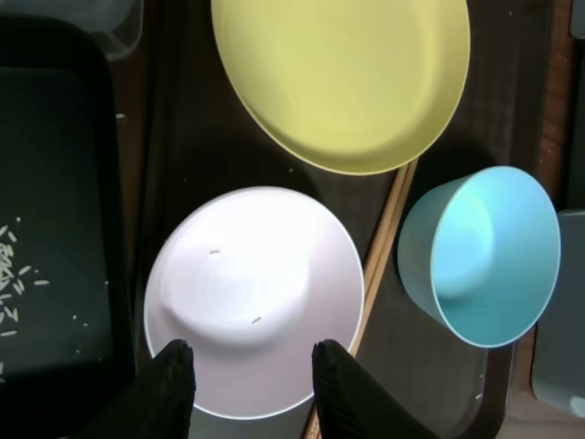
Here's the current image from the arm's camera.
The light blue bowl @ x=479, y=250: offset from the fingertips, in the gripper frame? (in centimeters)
right: 17.8; down: 8.3; forward: 19.4

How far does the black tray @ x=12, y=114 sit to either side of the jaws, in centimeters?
left: 12.0

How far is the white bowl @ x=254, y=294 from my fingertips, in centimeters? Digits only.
15.2

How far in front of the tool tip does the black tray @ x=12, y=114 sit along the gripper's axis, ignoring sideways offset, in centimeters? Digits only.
13.0

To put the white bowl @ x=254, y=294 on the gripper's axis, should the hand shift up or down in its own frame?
down

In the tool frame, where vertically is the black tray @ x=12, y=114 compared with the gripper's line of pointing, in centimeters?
up: 3.3

